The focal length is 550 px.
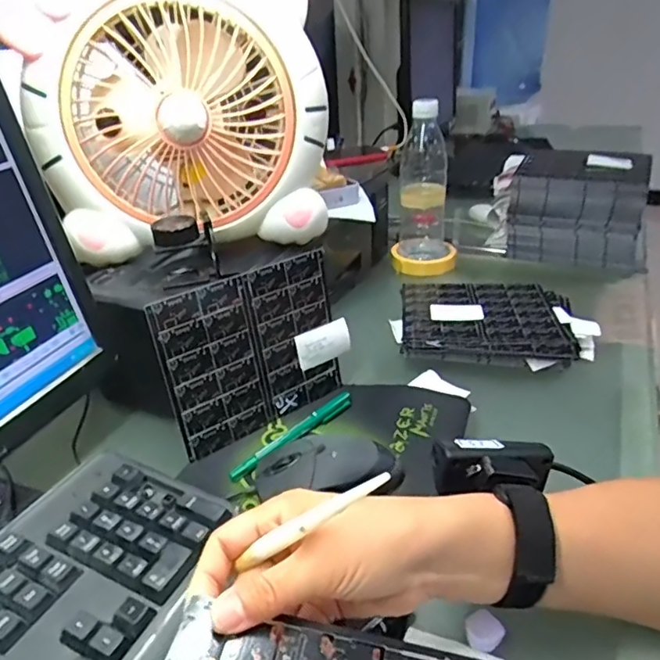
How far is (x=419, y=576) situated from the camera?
281mm

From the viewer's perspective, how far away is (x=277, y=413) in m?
0.51

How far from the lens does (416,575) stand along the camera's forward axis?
0.28m

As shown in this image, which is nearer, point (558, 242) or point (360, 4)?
point (558, 242)

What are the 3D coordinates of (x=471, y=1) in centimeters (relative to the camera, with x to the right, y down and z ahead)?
(42.6, -98.7, 164.7)

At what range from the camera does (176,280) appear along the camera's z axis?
48.7 cm

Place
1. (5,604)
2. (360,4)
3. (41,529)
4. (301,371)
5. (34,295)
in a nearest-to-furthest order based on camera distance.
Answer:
1. (5,604)
2. (41,529)
3. (34,295)
4. (301,371)
5. (360,4)

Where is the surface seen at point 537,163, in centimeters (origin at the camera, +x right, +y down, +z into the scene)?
(30.6, -24.6, 80.9)

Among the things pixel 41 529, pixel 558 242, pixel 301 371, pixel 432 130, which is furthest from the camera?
pixel 558 242

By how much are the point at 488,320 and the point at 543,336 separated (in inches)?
2.48

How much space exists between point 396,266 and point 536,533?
54.2cm

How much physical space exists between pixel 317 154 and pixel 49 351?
289 millimetres

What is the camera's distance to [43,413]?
414 mm

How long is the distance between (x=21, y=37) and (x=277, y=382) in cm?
34.6

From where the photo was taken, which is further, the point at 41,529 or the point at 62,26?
the point at 62,26

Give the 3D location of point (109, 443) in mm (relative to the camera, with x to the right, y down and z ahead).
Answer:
(-208, 108, 519)

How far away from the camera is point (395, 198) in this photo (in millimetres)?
818

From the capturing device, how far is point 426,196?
0.77 m

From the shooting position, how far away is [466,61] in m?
1.80

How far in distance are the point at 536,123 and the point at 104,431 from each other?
5.944ft

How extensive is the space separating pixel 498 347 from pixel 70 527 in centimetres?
41.0

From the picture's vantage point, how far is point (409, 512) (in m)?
0.29
